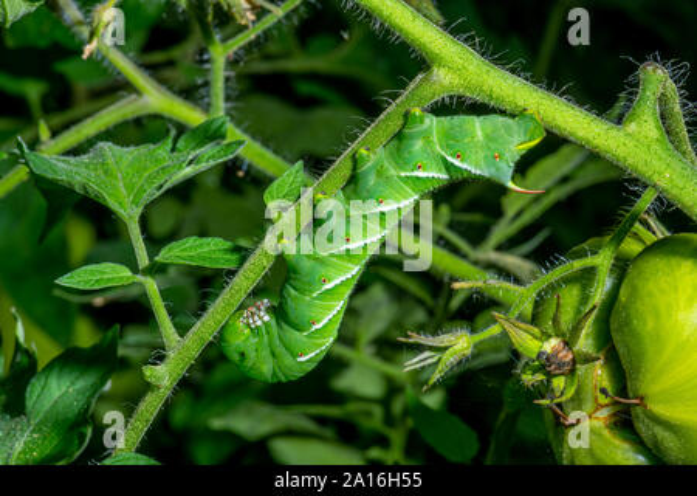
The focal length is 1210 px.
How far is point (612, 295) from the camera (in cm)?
22.7
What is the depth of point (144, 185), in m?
0.227
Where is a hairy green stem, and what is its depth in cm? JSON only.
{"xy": [152, 287], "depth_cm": 22.2}
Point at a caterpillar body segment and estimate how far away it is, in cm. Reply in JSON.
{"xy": [367, 230], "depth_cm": 23.7}
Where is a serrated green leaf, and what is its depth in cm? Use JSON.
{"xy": [135, 168], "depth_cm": 22.7}
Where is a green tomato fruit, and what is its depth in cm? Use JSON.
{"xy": [595, 375], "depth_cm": 22.4}
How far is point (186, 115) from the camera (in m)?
0.280
